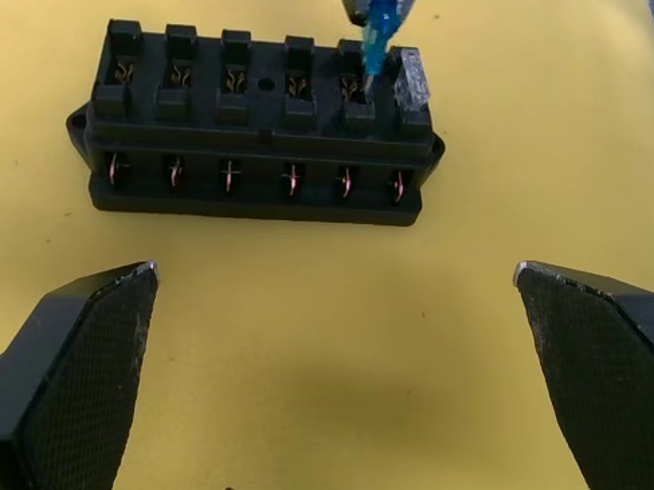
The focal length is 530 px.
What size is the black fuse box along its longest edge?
approximately 9.7 cm
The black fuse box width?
approximately 4.7 cm
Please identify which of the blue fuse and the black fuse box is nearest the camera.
the blue fuse
